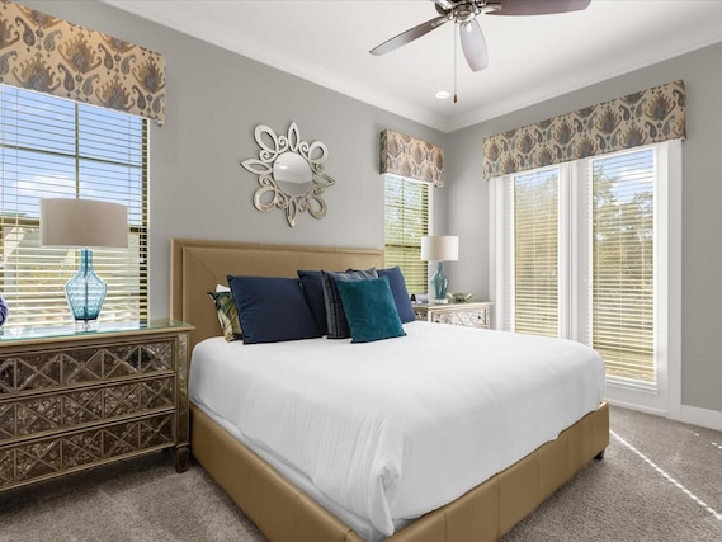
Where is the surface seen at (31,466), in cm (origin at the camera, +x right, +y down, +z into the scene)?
(-148, 88, 195)

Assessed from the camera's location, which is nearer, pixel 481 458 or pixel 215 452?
pixel 481 458

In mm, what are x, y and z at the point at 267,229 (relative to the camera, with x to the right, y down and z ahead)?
(-738, -332, 3350)

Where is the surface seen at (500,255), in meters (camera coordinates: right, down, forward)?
(1.47, -0.16, 4.35)

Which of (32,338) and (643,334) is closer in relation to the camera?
(32,338)

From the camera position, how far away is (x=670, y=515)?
1847mm

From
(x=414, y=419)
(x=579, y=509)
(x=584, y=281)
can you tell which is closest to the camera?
(x=414, y=419)

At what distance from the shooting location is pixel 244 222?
10.6ft

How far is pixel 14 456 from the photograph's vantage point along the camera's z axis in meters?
1.91

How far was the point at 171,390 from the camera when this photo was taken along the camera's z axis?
2.34m

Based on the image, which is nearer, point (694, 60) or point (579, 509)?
point (579, 509)

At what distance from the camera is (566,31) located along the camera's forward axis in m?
3.01

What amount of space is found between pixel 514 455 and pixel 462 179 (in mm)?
3516

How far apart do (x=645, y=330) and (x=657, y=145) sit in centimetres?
149

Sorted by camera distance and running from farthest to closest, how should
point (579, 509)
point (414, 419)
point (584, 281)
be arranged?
1. point (584, 281)
2. point (579, 509)
3. point (414, 419)

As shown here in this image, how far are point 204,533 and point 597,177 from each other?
383 centimetres

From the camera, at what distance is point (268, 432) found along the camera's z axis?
172 cm

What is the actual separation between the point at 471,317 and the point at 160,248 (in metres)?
2.86

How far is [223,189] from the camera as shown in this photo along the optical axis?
3115mm

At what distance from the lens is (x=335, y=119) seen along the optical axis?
3786mm

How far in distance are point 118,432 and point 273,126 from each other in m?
2.37

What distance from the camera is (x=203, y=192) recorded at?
3.02m

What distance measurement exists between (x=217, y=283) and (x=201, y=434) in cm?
106
